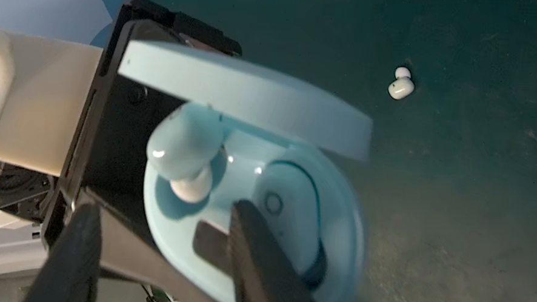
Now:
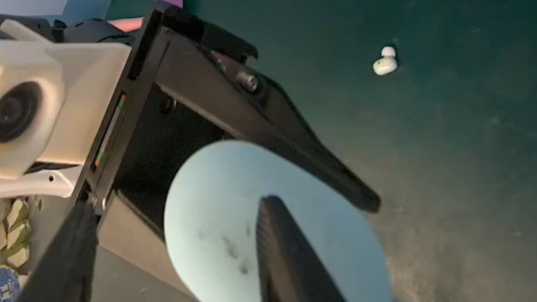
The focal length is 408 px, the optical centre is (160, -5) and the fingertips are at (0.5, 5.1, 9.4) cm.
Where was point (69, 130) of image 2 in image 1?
[33, 128]
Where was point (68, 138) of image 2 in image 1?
[34, 139]
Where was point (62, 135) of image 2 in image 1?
[23, 129]
